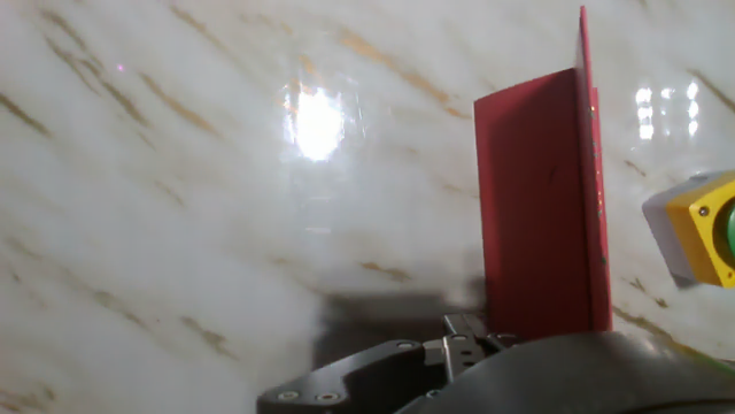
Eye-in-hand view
[request] In this picture, how far from the camera is the point at column 614, row 90?
[reply] 0.441 m
[request] depth from camera for the point at column 534, row 278
[reply] 0.384 m
[request] Check: the point at column 528, row 33 nearer than 0.34 m to camera?
[reply] No
[request] I want to know how far the point at column 296, row 366 is from the camera.
[reply] 0.422 m
[request] What distance separates the point at column 486, row 27 from the camera?
[reply] 0.431 m
[request] Estimate how far from the lens the point at column 180, row 237 is.
[reply] 0.411 m
[request] Please report the distance between the lens and the point at column 636, row 299.
[reply] 0.447 m
